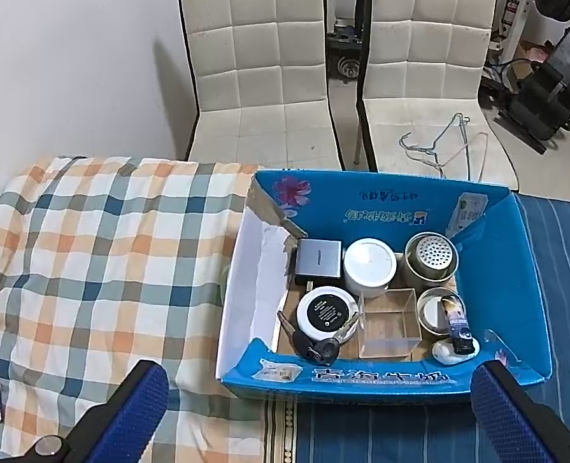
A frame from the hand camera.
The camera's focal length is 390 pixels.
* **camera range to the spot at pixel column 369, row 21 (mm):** 950
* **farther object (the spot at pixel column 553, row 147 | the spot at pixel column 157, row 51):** spot at pixel column 553, row 147
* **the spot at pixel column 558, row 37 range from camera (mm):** 1709
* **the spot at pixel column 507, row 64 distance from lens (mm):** 1748
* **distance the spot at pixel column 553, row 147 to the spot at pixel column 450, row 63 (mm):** 995
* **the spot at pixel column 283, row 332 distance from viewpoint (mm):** 464
